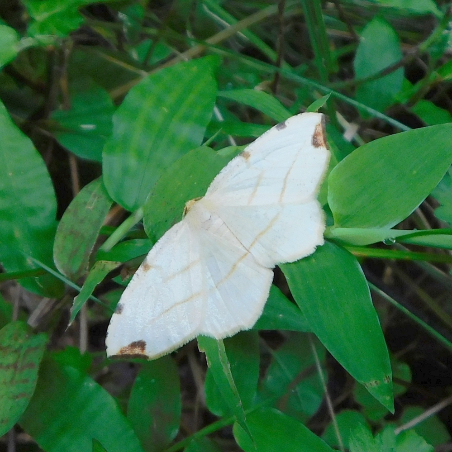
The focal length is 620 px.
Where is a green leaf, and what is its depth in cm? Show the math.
Location: (342, 315)
Edges: (311, 255), (392, 410)
Size in pixels = sqrt((392 - 311)^2 + (410 - 255)^2) = 175 px
Actual size ≈ 2.1 cm
Depth = focal length * actual size / size in pixels = 620 * 2.1 / 175 = 7.4 cm
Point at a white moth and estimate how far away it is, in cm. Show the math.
Location: (228, 245)
Edges: (111, 355), (324, 135)
Size in pixels = sqrt((324 - 111)^2 + (355 - 135)^2) = 306 px
Actual size ≈ 3.8 cm
Depth = focal length * actual size / size in pixels = 620 * 3.8 / 306 = 7.7 cm
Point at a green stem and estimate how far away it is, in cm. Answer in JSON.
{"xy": [122, 230], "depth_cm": 8.3}
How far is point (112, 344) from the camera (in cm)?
7.1
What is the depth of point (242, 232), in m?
0.080
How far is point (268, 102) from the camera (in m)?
0.089
